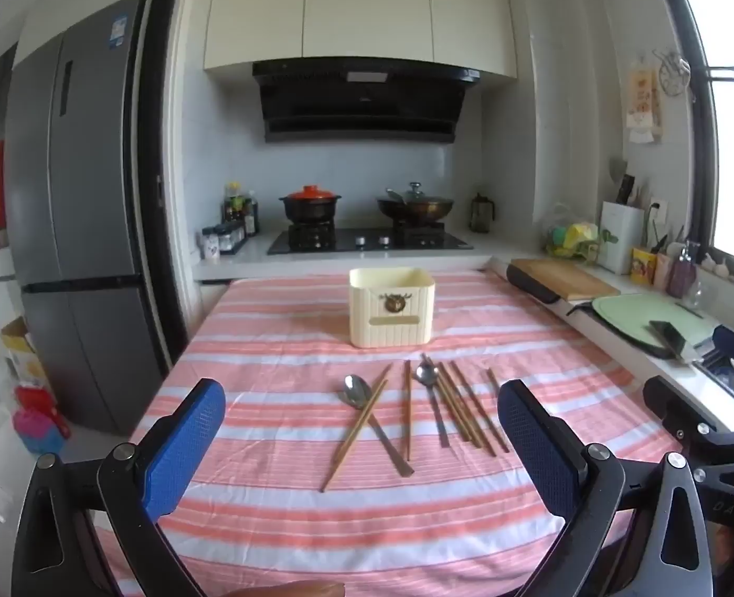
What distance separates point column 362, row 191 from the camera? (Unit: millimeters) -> Estimated at 1509mm.
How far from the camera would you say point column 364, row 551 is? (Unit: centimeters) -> I'd estimate 24.8cm.
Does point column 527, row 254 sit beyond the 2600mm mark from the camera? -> No
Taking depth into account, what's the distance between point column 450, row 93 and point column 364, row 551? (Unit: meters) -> They're about 1.525m apart.
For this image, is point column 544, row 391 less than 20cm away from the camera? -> No
